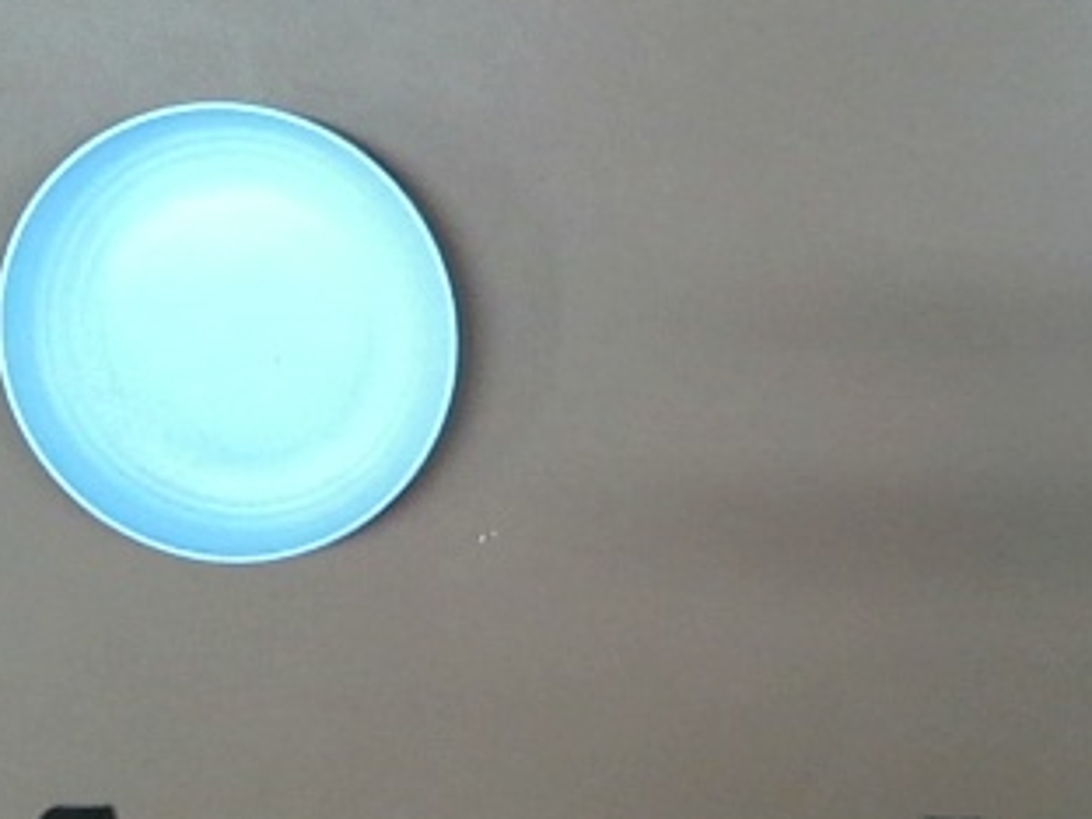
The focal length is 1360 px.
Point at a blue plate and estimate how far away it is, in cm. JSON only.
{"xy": [225, 306], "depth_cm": 59.6}
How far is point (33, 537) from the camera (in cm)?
62.0
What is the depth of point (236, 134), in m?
0.575
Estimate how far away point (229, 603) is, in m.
0.625
